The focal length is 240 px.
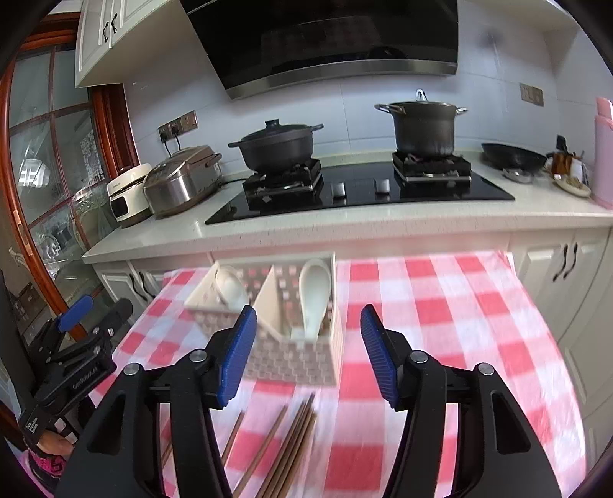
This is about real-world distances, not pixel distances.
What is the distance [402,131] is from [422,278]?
0.427 metres

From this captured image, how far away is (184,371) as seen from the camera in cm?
6.9

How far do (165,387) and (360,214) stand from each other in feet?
1.429

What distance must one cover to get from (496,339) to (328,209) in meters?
0.405

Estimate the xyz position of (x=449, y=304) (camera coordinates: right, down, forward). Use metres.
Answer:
(0.229, 0.083, 0.327)

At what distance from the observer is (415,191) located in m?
0.508

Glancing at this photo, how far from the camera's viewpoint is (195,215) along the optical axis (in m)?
0.683

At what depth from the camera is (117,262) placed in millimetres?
668

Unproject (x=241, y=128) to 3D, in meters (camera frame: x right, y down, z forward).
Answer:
(-0.292, -0.553, 0.913)

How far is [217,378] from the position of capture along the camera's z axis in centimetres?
7.1

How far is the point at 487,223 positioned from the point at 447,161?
259 mm

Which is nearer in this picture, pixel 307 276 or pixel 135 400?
pixel 135 400

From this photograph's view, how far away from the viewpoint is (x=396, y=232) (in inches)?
16.66

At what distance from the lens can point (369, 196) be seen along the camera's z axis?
519mm

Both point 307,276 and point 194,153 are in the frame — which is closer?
point 307,276

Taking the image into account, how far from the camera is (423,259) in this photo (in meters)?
0.443

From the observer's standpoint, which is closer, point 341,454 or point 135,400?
point 135,400

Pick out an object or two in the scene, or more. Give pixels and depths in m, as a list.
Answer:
- red-and-white checked tablecloth (440, 325): 0.299 m
- white perforated utensil caddy (295, 359): 0.228 m
